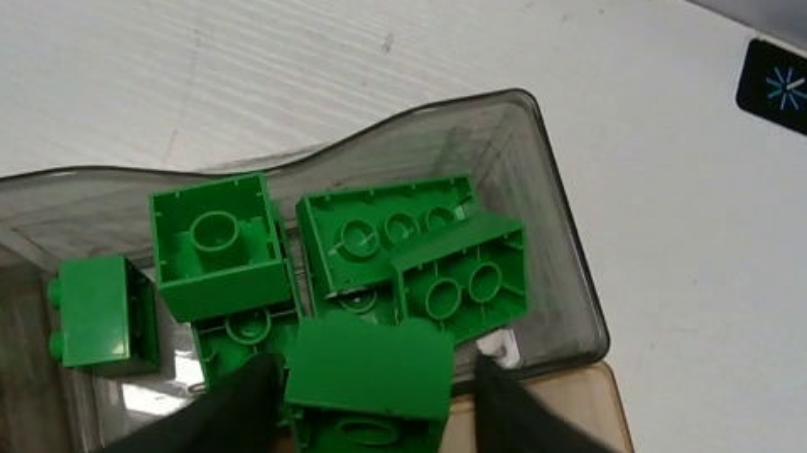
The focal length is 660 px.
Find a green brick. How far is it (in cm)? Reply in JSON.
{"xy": [103, 298], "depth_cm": 19.2}
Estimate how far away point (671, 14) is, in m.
0.271
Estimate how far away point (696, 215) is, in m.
0.260
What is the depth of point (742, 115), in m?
0.269
